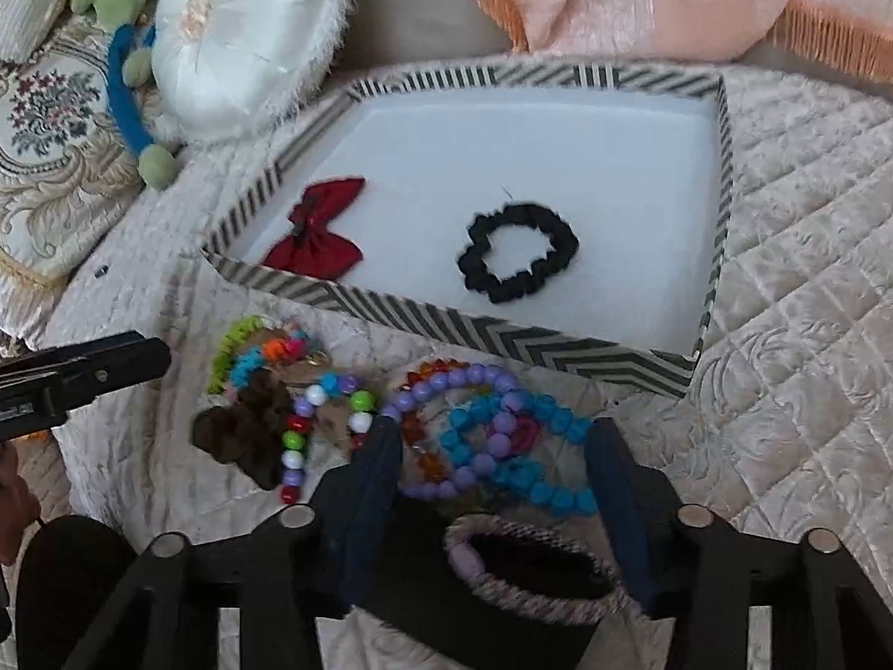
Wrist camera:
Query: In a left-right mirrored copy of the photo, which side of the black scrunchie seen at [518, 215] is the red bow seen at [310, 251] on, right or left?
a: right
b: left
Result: a
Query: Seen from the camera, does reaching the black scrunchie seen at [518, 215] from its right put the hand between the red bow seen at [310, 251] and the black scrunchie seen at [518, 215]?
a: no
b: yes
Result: a
